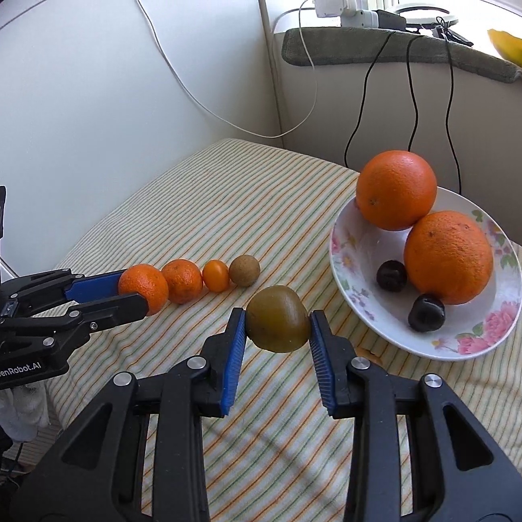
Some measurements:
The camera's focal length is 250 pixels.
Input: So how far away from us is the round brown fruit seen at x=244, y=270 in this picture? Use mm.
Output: 193
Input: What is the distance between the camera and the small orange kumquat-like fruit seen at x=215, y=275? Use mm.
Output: 197
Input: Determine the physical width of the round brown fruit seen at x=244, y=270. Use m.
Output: 0.027
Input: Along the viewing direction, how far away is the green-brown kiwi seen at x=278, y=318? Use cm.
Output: 10.7
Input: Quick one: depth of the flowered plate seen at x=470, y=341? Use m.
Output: 0.117
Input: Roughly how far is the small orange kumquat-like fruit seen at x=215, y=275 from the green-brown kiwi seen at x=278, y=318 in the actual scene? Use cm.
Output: 10.3
